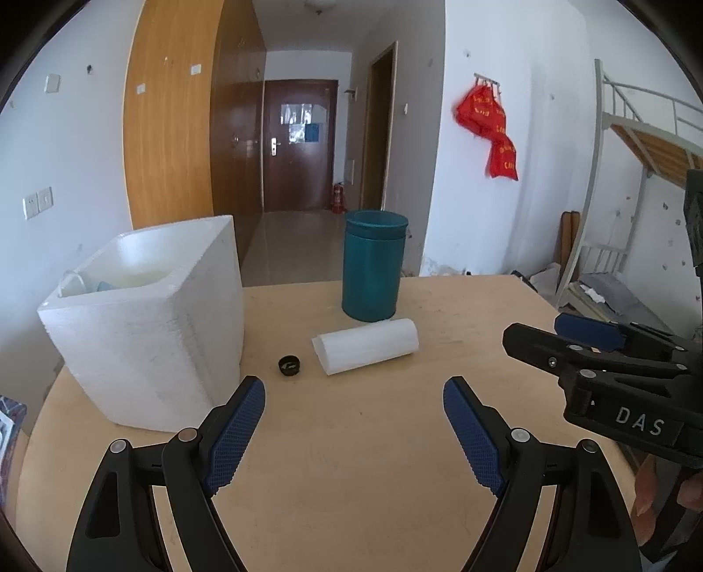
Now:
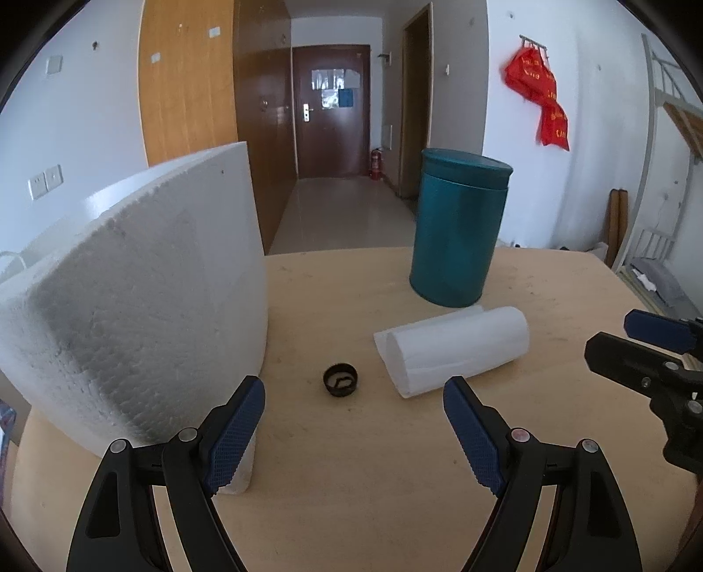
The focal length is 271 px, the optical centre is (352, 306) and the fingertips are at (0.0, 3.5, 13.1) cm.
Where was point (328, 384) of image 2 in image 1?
[281, 367]
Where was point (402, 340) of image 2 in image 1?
[326, 342]
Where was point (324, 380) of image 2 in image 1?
[278, 365]
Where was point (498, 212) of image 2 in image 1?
[399, 256]
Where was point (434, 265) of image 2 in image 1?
[355, 294]
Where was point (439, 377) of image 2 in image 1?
[350, 363]
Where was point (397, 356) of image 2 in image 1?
[323, 351]
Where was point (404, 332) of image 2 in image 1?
[327, 337]
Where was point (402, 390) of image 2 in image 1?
[326, 370]
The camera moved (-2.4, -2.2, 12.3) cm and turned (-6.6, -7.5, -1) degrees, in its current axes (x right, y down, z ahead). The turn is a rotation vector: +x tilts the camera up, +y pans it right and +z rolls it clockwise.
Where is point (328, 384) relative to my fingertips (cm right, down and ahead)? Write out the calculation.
Match in image 1: (281, 367)
Lens distortion: small
Without the rotation = (281, 367) rotated by (6.6, 7.5, 1) degrees = (318, 333)
Shift in y = 333 - 384 = -51 px
Pixels from centre = 333 - 306 = 27 px
Depth = (focal length * move down - pixels from centre * move ahead) / shift = (271 * (-2.2) - 27 * 12.3) / (-51) = (-596.2 - 332.1) / (-51) = -928.3 / (-51) = 18.2 cm
Right of the camera ≈ -1.7 cm
Down from the camera ≈ 5.4 cm
Offset = (right, down, depth) - fingertips = (-1.7, 5.4, 18.2) - (0.0, 3.5, 13.1) = (-1.7, 1.9, 5.1) cm
Between the fingers? no
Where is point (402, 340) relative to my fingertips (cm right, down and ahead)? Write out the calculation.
Match in image 1: (326, 342)
Lens distortion: small
Without the rotation = (326, 342) rotated by (6.6, 7.5, 1) degrees = (361, 310)
Shift in x = 361 - 402 = -41 px
Pixels from centre = 361 - 352 = 9 px
Depth = (focal length * move right - pixels from centre * move ahead) / shift = (271 * (-2.4) - 9 * 12.3) / (-41) = (-650.4 - 110.7) / (-41) = -761.1 / (-41) = 18.6 cm
Right of the camera = (x - centre x) * depth / focal length = (402 - 352) * 18.6 / 271 = 3.4 cm
Down from the camera = (y - centre y) * depth / focal length = (340 - 306) * 18.6 / 271 = 2.3 cm
Offset = (right, down, depth) - fingertips = (3.4, 2.3, 18.6) - (0.0, 3.5, 13.1) = (3.4, -1.2, 5.5) cm
Between the fingers? no
